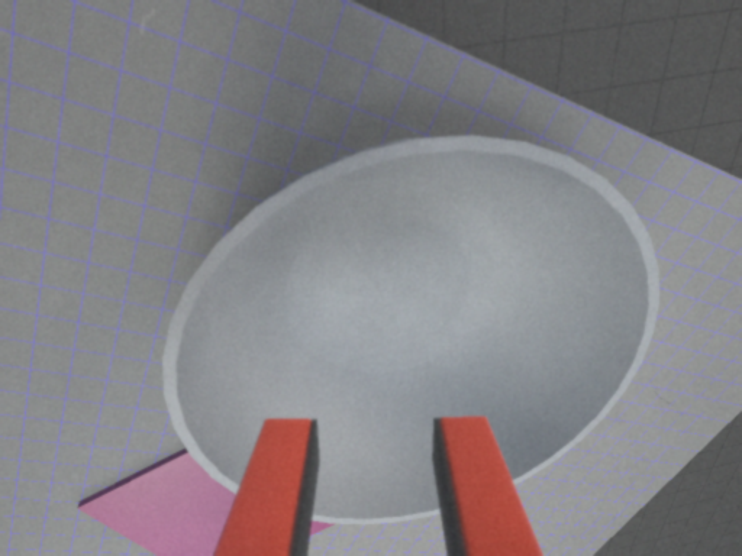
The bowl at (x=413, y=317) sits 3 inches from the gripper's fingertips.
Of the spot at (x=602, y=264) and the spot at (x=535, y=526), the fingers are closer to the spot at (x=602, y=264).
The Euclidean distance from the gripper fingertips to the spot at (x=668, y=248) is 6 inches.
